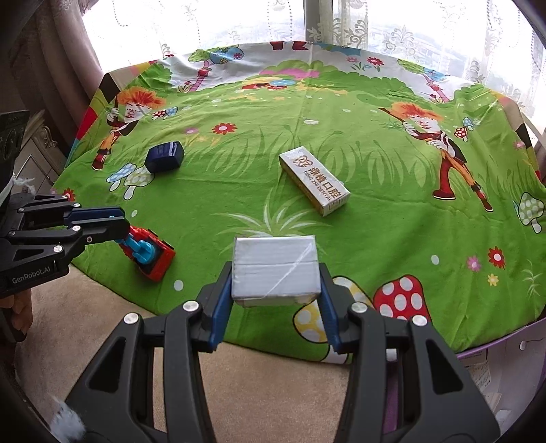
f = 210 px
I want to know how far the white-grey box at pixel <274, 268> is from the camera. 10.2 centimetres
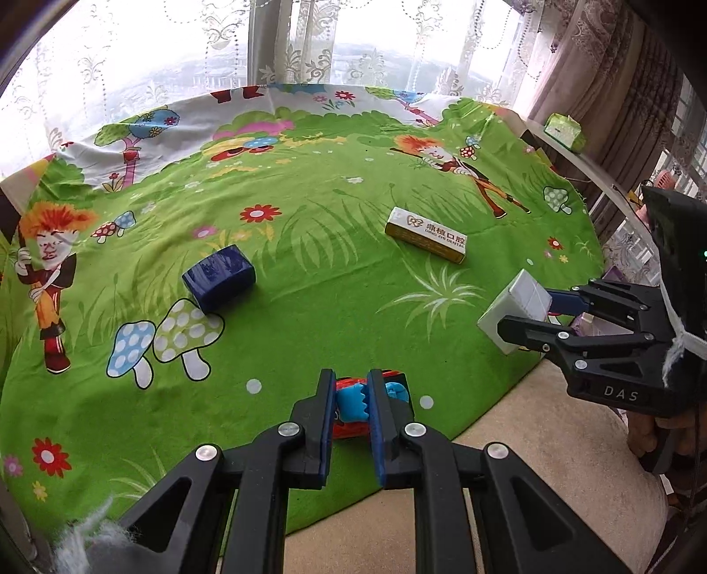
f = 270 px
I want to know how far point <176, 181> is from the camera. 27.9 centimetres
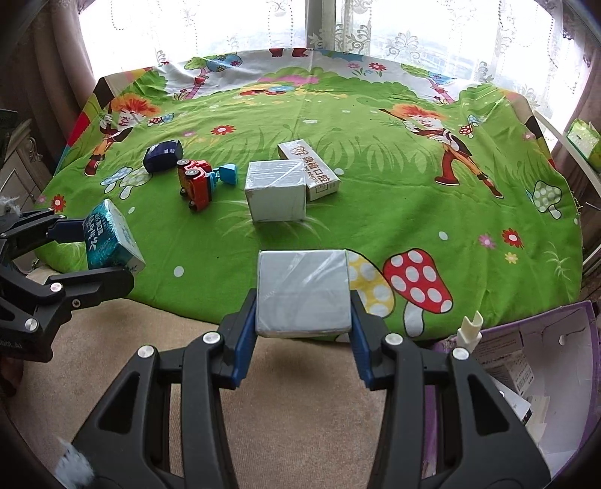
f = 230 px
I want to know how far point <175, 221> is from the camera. 19.4 centimetres
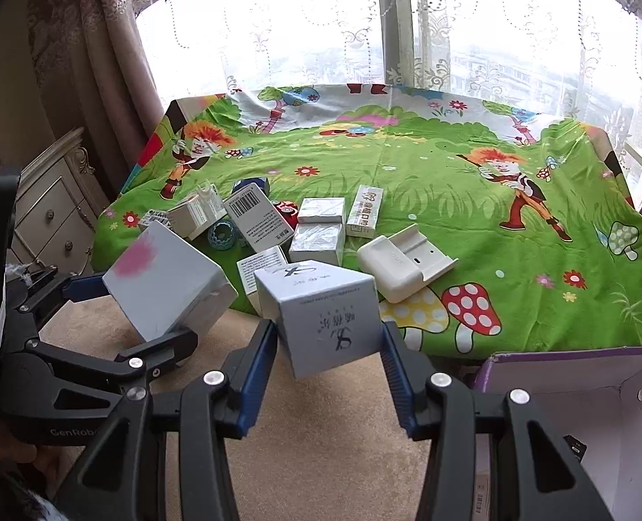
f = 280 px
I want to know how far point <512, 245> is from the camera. 25.7 centimetres
